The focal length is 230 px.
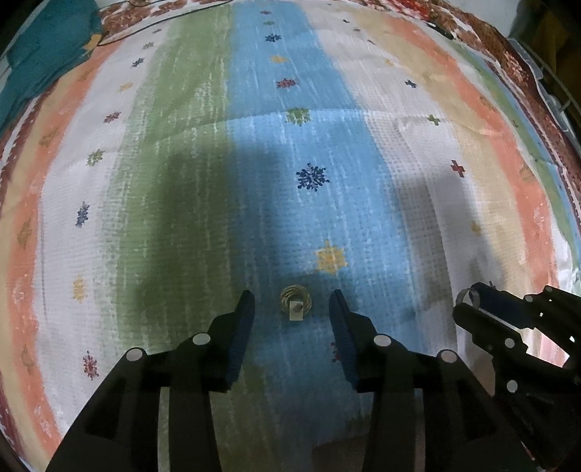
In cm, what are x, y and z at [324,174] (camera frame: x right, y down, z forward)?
(2.4, -4.4, 15.9)

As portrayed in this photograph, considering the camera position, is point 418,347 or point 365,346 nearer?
point 365,346

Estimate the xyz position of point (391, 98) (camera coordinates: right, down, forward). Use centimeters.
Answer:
(10.3, -14.1, 19.0)

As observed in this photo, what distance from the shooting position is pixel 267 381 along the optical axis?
0.116 m

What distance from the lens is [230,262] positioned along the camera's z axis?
13.6cm

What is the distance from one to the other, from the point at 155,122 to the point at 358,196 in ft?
0.607

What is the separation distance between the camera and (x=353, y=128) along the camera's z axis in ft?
0.569

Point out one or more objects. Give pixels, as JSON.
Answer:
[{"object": "gold coiled ring", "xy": [296, 302]}]

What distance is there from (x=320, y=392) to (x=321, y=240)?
97 millimetres

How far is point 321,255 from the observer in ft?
0.471

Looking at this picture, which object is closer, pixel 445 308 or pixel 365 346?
pixel 365 346

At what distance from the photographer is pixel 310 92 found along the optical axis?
0.185 meters

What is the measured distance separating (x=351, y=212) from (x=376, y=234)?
0.89 inches

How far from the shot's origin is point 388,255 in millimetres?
146

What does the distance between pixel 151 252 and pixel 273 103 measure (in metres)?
0.155

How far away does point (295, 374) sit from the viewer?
11.9 cm

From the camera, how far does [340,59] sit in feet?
0.686
